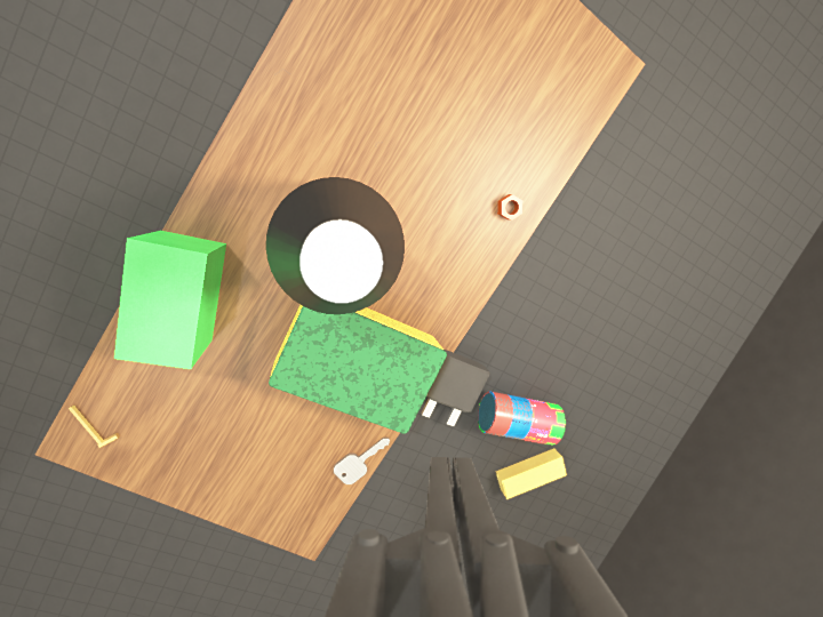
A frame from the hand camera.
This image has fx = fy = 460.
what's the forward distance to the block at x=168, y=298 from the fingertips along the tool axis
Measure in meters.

0.095

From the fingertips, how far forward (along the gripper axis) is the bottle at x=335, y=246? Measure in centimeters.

0.8

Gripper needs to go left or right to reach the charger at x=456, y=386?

right

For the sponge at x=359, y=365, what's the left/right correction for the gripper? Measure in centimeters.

left: 5.3

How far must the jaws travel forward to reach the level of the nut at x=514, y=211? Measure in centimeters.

18.3

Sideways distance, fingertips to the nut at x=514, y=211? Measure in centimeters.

right: 5.7

